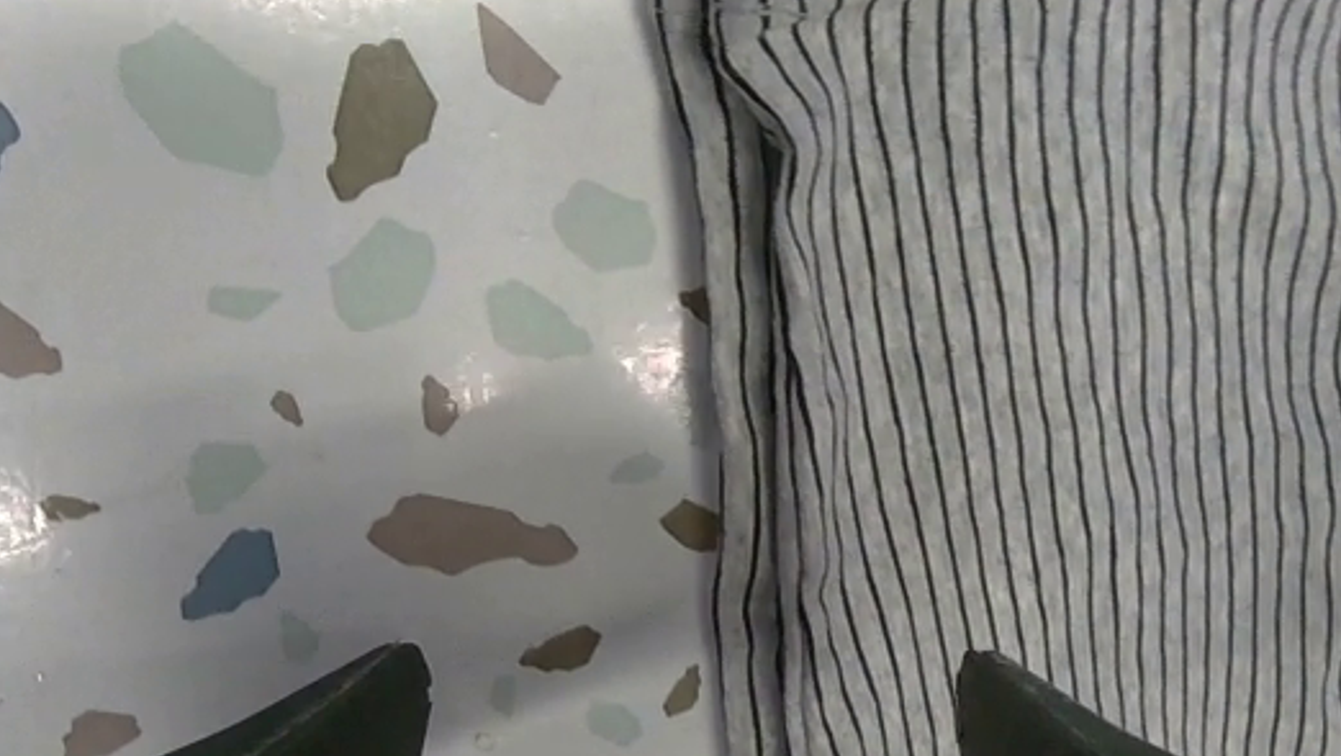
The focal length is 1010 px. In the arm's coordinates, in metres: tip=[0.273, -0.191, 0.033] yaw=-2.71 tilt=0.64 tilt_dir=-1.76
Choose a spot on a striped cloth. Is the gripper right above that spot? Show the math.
Striped cloth: at (1069, 160)
Where the gripper would land: (638, 604)
Gap right in the image ~ 0.081 m
Gap up in the image ~ 0.072 m
Image right, in the arm's axes = (cos(yaw), sin(yaw)) = (cos(-2.71), sin(-2.71)) = (-0.908, -0.418)
Image up, in the arm's axes = (-sin(yaw), cos(yaw)) = (0.418, -0.908)
Move = gap right * image right + gap up * image up = 0.081 * (-0.908, -0.418) + 0.072 * (0.418, -0.908) = (-0.043, -0.099) m
New position = tip + move = (0.273, -0.191) + (-0.043, -0.099) = (0.230, -0.290) m
Distance to move = sqrt((-0.043)**2 + (-0.099)**2) = 0.108 m
Lined up (within 0.02 m)? 0.108 >= 0.02, so no
